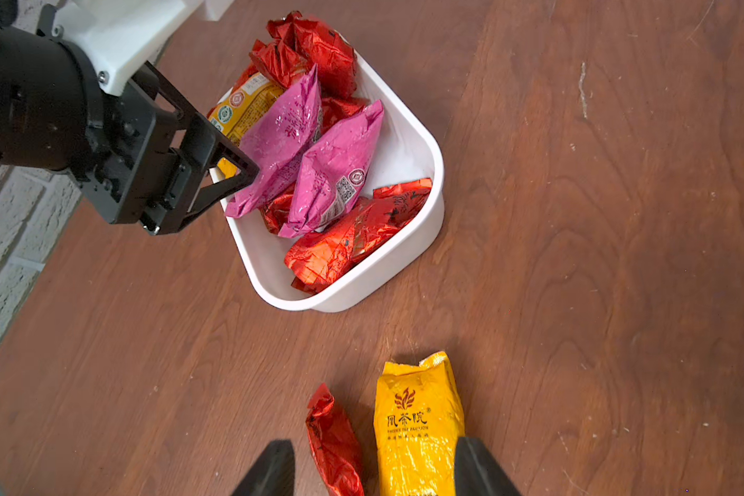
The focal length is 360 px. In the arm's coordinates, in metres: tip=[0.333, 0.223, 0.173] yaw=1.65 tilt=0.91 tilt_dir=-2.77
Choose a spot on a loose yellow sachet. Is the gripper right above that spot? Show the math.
Loose yellow sachet: pixel (416, 456)
Going straight down, the gripper lands at: (466, 436)
Gap right in the picture ≈ -0.026 m
Gap up in the picture ≈ -0.009 m
Picture right, in the arm's axes = (cos(yaw), sin(yaw)) = (cos(1.65), sin(1.65)) = (-0.079, 0.997)
Picture up, in the arm's axes = (-sin(yaw), cos(yaw)) = (-0.997, -0.079)
Move = gap right × picture right + gap up × picture up = -0.026 × (-0.079, 0.997) + (-0.009) × (-0.997, -0.079) = (0.011, -0.025) m
Goal = tip + move = (0.333, 0.223) + (0.011, -0.025) = (0.344, 0.198) m
Distance to move = √(0.011² + (-0.025)²) = 0.027 m
Lined up (within 0.02 m)? 0.027 ≥ 0.02, so no
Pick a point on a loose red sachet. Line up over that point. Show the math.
Loose red sachet: pixel (338, 464)
Going straight down, the gripper lands at: (466, 436)
Gap right in the picture ≈ -0.071 m
Gap up in the picture ≈ -0.013 m
Picture right, in the arm's axes = (cos(yaw), sin(yaw)) = (cos(1.65), sin(1.65)) = (-0.079, 0.997)
Picture up, in the arm's axes = (-sin(yaw), cos(yaw)) = (-0.997, -0.079)
Move = gap right × picture right + gap up × picture up = -0.071 × (-0.079, 0.997) + (-0.013) × (-0.997, -0.079) = (0.019, -0.070) m
Goal = tip + move = (0.333, 0.223) + (0.019, -0.070) = (0.352, 0.153) m
Distance to move = √(0.019² + (-0.070)²) = 0.073 m
Already lined up (within 0.02 m)? 0.073 ≥ 0.02, so no
